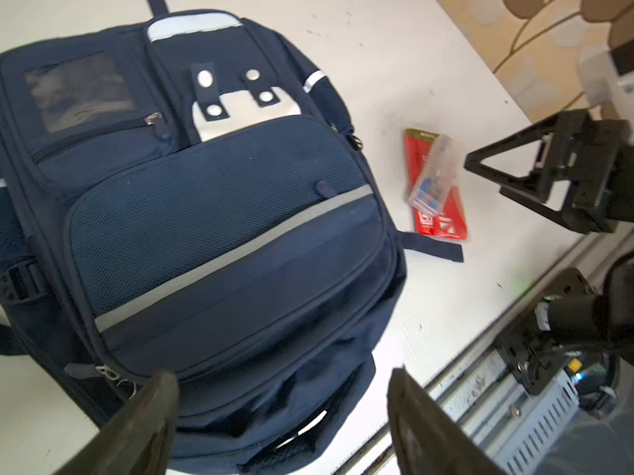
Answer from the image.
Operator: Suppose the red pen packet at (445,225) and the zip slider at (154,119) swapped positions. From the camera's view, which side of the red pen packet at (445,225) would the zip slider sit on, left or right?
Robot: Right.
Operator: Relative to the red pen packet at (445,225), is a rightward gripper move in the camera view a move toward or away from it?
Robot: Toward.
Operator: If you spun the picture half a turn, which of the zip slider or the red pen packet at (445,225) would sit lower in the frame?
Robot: The zip slider.
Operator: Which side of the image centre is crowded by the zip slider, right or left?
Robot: Left.
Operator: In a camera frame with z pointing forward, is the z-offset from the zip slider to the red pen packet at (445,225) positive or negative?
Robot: Positive.
